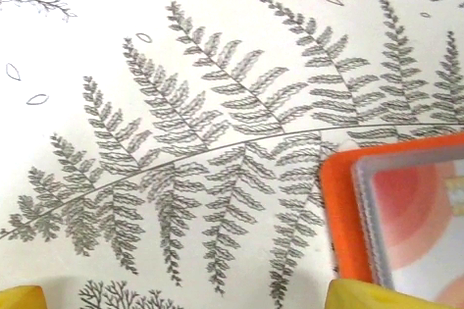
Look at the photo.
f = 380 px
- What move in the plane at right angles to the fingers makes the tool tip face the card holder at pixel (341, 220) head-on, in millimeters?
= 46 to the right and 7 up
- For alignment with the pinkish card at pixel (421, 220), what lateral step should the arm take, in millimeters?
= 68 to the right
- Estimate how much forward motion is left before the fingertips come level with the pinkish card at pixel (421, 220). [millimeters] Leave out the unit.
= 21
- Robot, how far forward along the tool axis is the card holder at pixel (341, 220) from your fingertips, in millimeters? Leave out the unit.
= 24
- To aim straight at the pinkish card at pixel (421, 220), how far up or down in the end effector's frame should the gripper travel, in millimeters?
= 9 up
